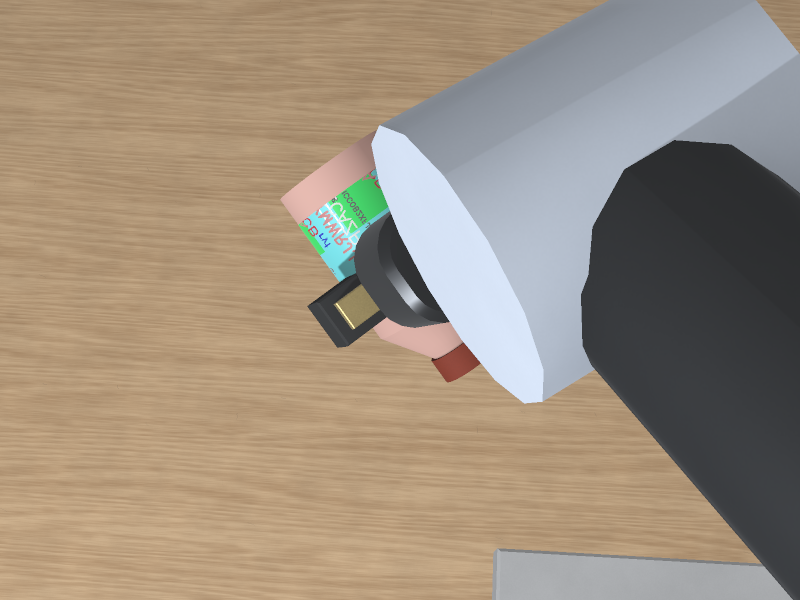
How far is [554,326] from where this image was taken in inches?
10.63

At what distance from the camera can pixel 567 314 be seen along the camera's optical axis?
0.886ft

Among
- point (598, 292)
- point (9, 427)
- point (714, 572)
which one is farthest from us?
point (9, 427)

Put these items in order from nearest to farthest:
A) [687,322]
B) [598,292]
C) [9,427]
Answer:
[687,322] < [598,292] < [9,427]

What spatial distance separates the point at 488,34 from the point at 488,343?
1451mm

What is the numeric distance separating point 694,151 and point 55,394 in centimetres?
136.6

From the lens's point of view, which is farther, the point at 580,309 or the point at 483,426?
the point at 483,426

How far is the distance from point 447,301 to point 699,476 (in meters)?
0.11

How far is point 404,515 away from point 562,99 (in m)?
1.24

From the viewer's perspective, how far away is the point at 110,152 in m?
1.62

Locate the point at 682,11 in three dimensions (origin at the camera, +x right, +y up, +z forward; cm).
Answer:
(7.4, 7.5, 28.5)

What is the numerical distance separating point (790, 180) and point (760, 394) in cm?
8.0

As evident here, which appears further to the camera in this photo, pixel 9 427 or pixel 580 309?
pixel 9 427

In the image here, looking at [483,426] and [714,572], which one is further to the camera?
[483,426]

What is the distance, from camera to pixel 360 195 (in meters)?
0.51

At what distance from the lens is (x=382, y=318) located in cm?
48.6

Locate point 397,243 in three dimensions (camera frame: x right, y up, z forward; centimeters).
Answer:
(-0.1, 2.2, 42.7)

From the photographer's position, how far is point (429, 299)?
429 millimetres

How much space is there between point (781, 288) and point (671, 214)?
0.107 ft

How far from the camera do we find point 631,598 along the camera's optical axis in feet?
2.21

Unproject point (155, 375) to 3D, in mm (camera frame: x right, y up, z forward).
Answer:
(-339, -105, 1519)

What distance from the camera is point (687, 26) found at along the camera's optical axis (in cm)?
28.1

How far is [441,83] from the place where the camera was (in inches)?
65.69
